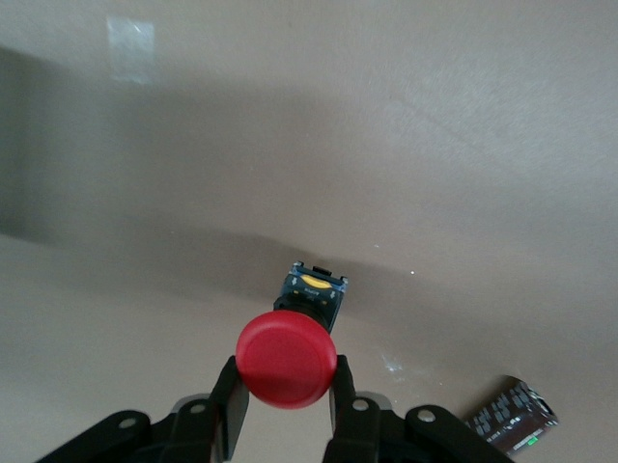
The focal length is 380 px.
Question: Is the red button near (286, 354) less than 7 cm wide?
A: No
B: Yes
Answer: B

Question: Judging by the image, which way, down or up, should the yellow button near (319, 284) go to reach the red button near (286, 354)?
A: down
B: up
Answer: A

